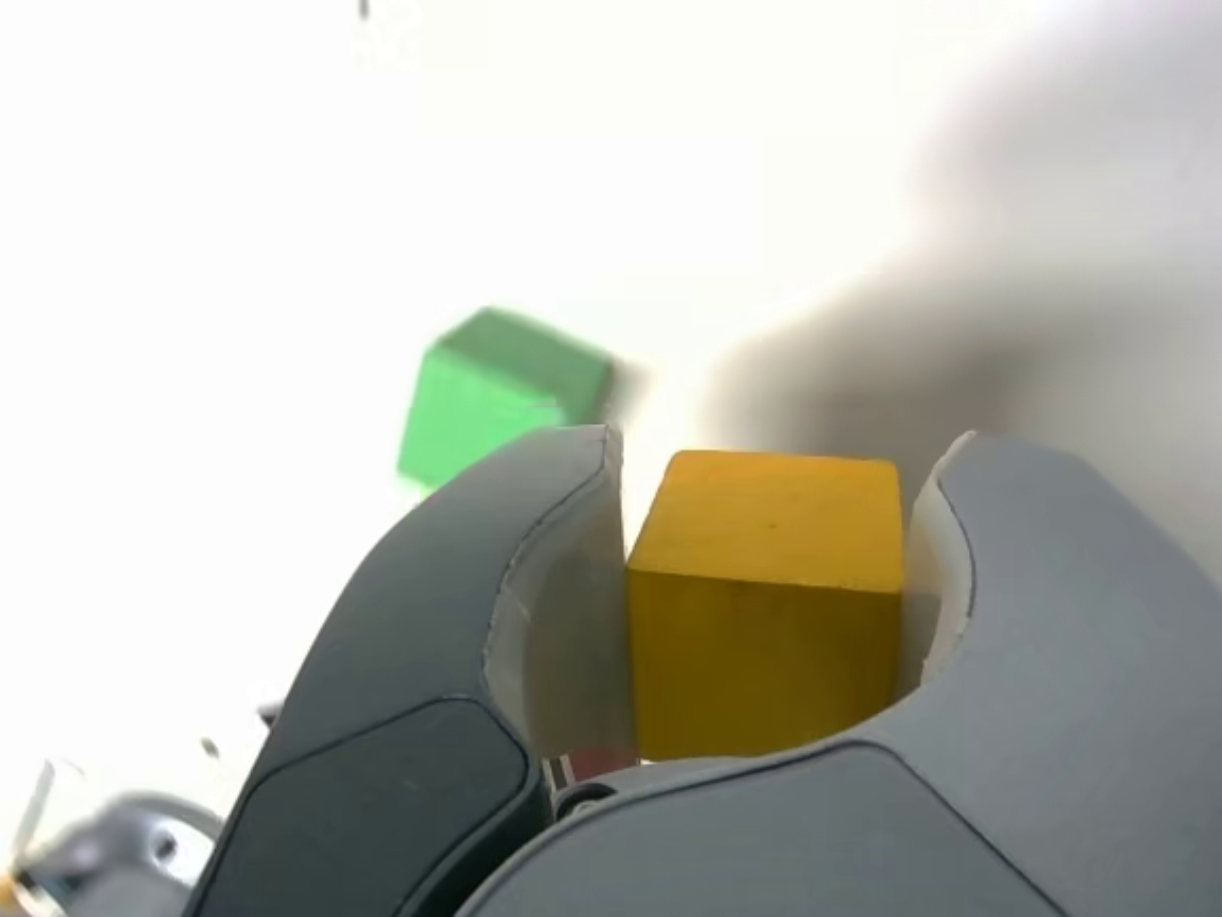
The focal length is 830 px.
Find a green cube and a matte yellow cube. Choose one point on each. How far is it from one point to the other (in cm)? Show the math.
Green cube: pixel (503, 376), depth ≈ 20.4 cm
Matte yellow cube: pixel (766, 552), depth ≈ 11.9 cm
Offset in the image plane ≈ 6.3 cm
Depth offset = 20.4 − 11.9 = 8.5 cm
Total distance = √(offset in the image plane² + depth offset²) = √(6.3² + 8.5²) = 10.6 cm
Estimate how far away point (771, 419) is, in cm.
23.0
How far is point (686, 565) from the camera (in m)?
0.118
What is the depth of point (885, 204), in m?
0.197
